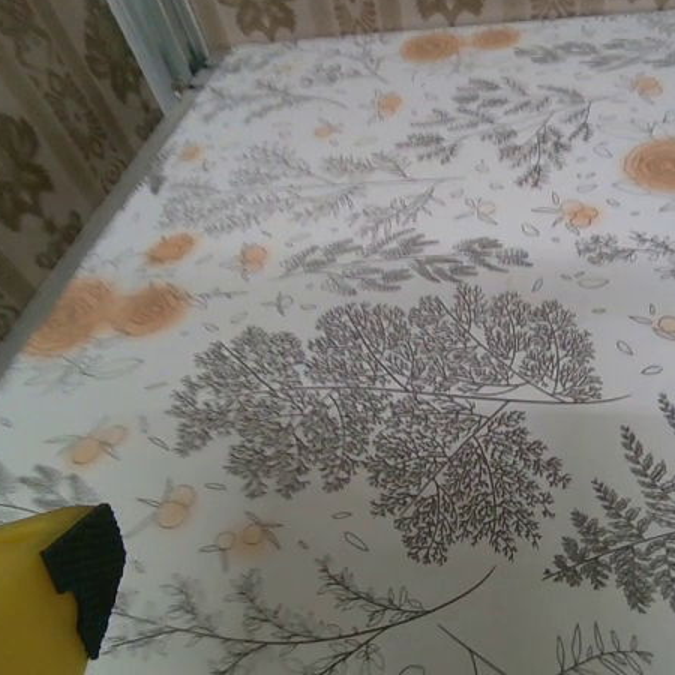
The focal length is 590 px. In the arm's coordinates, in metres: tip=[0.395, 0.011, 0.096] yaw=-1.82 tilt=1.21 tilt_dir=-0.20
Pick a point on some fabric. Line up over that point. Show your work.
Fabric: pixel (405, 366)
Spot straight below the gripper: (446, 656)
Offset right in the picture ≈ -0.008 m
Offset up in the picture ≈ 0.094 m
Picture right, in the arm's axes = (cos(yaw), sin(yaw)) = (cos(-1.82), sin(-1.82)) = (-0.247, -0.969)
Picture up, in the arm's axes = (-sin(yaw), cos(yaw)) = (0.969, -0.247)
Move = offset right × picture right + offset up × picture up = -0.008 × (-0.247, -0.969) + 0.094 × (0.969, -0.247) = (0.093, -0.015) m
Goal = tip + move = (0.395, 0.011) + (0.093, -0.015) = (0.488, -0.004) m
Length of the move = √(0.093² + (-0.015)²) = 0.094 m
Lined up before moving (within 0.02 m)? 0.094 ≥ 0.02, so no
